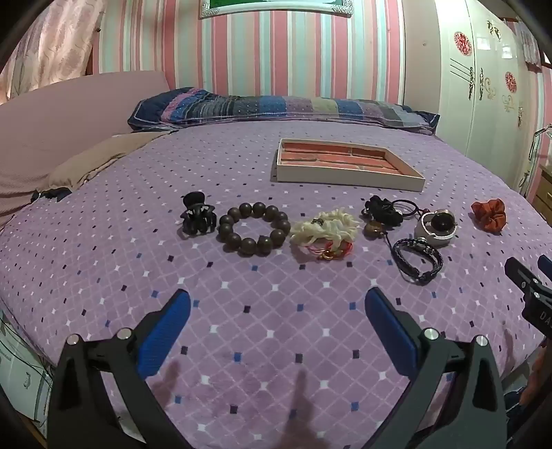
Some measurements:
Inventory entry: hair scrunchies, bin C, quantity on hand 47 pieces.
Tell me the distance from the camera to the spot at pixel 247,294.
It's 8.1 inches away.

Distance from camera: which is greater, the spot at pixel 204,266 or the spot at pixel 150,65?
The spot at pixel 150,65 is further away.

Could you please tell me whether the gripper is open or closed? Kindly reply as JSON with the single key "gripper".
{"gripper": "open"}

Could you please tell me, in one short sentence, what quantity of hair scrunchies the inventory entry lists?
The entry lists 47 pieces on hand.

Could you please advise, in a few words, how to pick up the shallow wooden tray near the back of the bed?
Grip one rim, keep it level.

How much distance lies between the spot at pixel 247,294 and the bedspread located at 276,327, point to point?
Somewhere around 1.9 inches.

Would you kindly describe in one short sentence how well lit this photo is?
The scene is brightly and fairly evenly lit, with soft shadows on the bed.

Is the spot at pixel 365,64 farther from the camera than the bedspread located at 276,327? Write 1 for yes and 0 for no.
1

